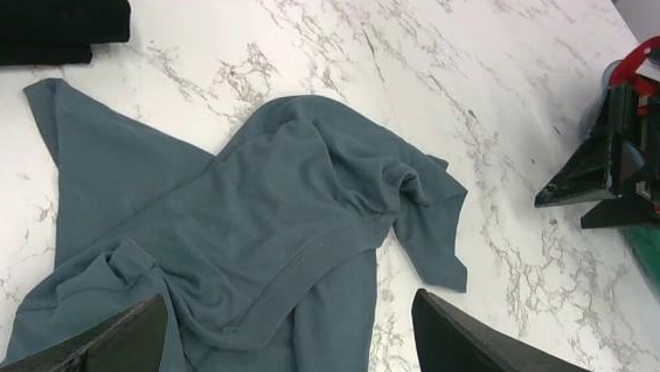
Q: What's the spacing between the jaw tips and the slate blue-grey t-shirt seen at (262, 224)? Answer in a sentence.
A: From the end effector fingertips to the slate blue-grey t-shirt seen at (262, 224) it is 25.1 cm.
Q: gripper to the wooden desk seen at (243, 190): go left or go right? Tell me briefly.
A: The camera can't see the wooden desk from here.
